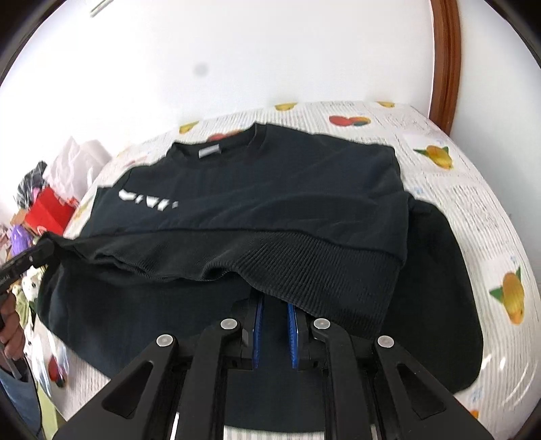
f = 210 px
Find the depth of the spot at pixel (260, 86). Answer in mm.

About 400 mm from the camera.

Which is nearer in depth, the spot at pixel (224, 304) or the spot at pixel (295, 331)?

Looks like the spot at pixel (295, 331).

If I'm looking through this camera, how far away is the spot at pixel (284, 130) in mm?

Estimated at 296 mm.

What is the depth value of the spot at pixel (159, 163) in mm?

330 mm from the camera.

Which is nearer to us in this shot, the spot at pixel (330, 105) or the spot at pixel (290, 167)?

I'd say the spot at pixel (290, 167).

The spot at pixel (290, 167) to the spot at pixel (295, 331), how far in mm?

roughly 216 mm

